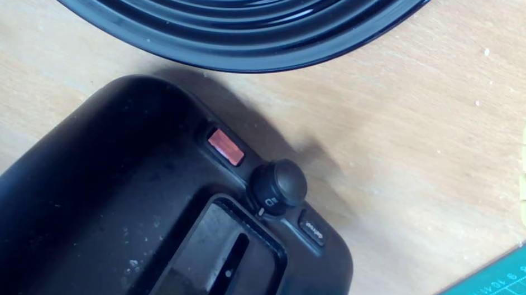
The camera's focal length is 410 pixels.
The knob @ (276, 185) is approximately 3.8 cm in width.
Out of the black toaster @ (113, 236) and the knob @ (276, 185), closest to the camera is the black toaster.
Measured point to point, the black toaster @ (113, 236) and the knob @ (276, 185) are 10.7 cm apart.
